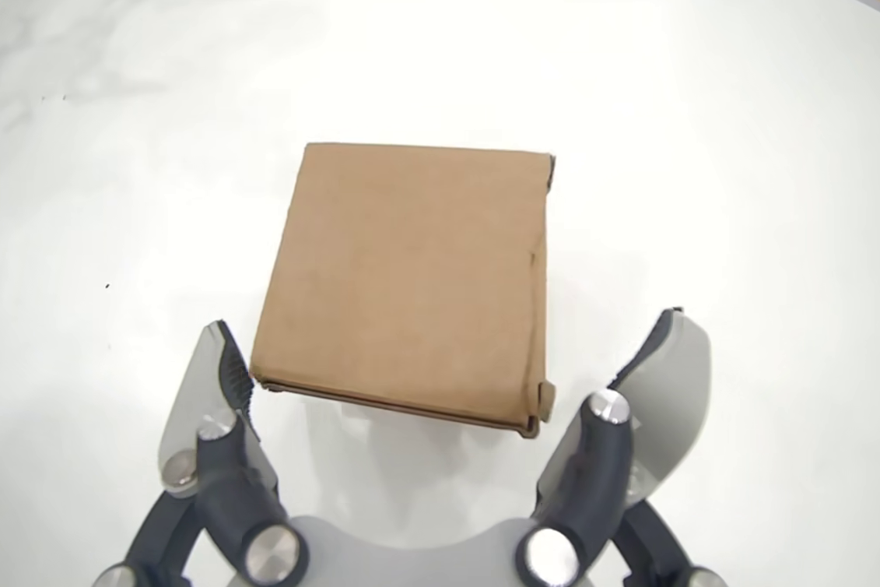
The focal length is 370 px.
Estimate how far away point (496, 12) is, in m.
0.243
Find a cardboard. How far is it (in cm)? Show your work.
Pixel: (404, 297)
Edges: (279, 248), (546, 297)
Size in pixels = √((546 - 279)² + (297 - 248)²) = 271 px
True size ≈ 8.3 cm
Depth = focal length · true size / size in pixels = 370 · 8.3 / 271 = 11.3 cm
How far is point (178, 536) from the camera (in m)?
0.073
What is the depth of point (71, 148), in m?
0.238
